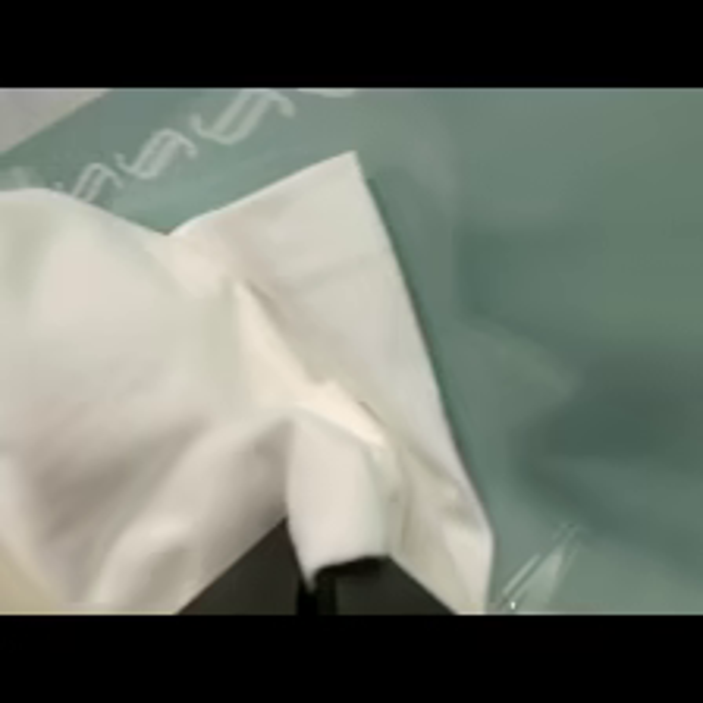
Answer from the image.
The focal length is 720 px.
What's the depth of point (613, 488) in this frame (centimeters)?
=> Roughly 14.5 centimeters
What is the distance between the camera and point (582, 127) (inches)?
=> Roughly 4.9 inches
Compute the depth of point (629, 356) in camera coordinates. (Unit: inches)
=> Roughly 5.2 inches
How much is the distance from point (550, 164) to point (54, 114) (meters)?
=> Roughly 0.160 meters
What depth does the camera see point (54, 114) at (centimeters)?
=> Roughly 22.4 centimeters
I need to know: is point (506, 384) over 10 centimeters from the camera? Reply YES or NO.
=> YES
